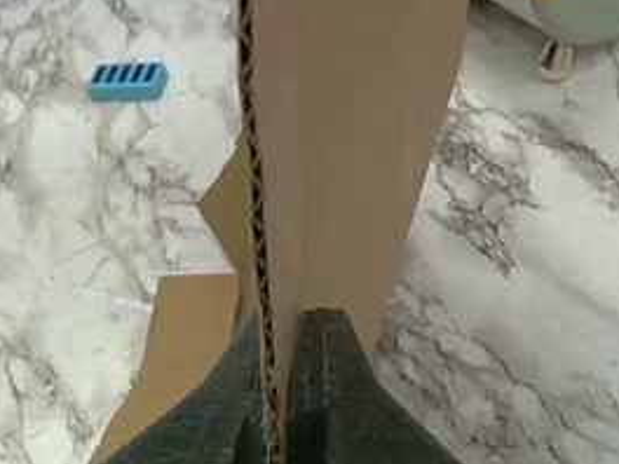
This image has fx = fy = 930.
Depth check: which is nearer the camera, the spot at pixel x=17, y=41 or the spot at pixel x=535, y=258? The spot at pixel x=535, y=258
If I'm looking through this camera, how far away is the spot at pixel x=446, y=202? ~59.2 cm
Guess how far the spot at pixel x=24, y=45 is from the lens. ~79.6 cm
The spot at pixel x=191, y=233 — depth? ~61.9 cm
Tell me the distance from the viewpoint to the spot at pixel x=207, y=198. ~62.3 cm
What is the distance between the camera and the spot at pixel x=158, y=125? ~69.6 cm
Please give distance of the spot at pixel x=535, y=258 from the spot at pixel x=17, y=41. ~49.8 cm
